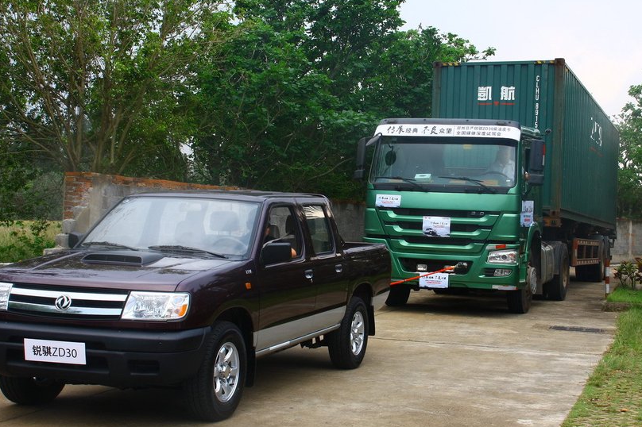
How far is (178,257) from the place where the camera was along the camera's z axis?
6906 millimetres

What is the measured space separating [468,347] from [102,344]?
18.6 feet

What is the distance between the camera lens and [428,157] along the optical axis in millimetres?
13844

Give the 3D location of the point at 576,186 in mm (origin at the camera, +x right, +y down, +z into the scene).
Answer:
(4861, -506, 17521)

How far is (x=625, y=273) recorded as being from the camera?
18118mm

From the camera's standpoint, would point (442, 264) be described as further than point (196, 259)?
Yes

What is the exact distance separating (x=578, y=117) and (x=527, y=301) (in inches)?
176

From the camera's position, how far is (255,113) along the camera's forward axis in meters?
20.2

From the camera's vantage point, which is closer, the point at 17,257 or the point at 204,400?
the point at 204,400

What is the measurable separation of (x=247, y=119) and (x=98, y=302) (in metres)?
15.0

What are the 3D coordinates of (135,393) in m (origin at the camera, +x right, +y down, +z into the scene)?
(-1.51, 1.47, 7.50)

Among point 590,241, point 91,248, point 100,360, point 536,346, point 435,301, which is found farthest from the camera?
point 590,241

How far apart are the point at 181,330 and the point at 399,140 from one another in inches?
334

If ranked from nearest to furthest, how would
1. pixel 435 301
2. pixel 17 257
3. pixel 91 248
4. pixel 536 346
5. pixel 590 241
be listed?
pixel 91 248 < pixel 536 346 < pixel 17 257 < pixel 435 301 < pixel 590 241

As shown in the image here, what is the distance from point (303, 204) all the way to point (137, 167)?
14.8m

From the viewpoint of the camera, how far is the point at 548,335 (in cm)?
1195

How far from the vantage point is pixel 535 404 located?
738 cm

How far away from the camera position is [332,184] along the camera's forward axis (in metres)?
23.4

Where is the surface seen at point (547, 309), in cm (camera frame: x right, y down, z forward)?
(385, 162, 1560)

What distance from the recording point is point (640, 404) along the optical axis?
725 cm

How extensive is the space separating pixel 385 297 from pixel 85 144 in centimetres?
1255

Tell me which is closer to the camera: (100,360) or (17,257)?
(100,360)

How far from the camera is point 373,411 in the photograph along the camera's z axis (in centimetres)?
701
